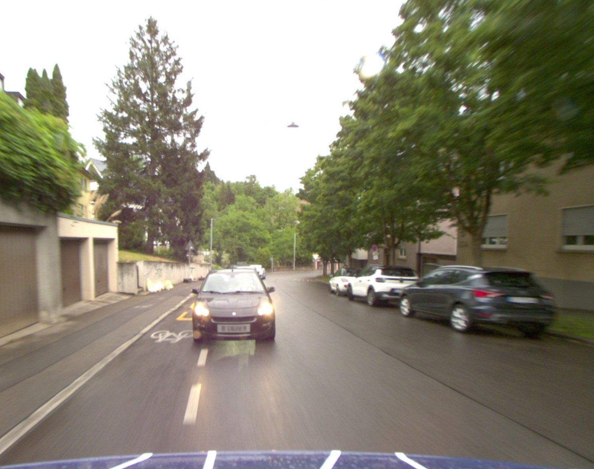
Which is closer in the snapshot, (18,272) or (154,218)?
(18,272)

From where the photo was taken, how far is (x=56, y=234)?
821cm

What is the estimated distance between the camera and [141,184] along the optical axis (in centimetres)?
2840

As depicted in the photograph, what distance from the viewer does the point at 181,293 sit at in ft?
57.7

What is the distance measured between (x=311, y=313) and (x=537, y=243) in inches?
389

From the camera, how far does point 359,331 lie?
30.7ft

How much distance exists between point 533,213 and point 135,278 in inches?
640

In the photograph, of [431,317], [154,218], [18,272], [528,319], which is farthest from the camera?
[154,218]

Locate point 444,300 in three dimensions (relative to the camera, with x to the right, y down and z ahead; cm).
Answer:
(336, 164, 980)

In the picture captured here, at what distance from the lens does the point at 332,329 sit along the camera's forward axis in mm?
9391

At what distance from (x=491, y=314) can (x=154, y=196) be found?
90.0 ft

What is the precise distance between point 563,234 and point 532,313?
8.51m

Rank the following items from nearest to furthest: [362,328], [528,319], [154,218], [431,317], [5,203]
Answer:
[5,203] → [528,319] → [362,328] → [431,317] → [154,218]

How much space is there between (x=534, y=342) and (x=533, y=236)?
8.82 metres

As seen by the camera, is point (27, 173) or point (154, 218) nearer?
point (27, 173)

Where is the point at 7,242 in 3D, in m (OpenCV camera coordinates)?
(-5.97, 0.11, 6.42)

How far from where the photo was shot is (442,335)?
955cm

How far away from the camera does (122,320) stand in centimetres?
958

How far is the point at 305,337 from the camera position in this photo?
27.3ft

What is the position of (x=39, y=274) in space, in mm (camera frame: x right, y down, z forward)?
(-6175, 906, 7583)

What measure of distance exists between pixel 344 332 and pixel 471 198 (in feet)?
24.5

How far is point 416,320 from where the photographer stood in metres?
11.9
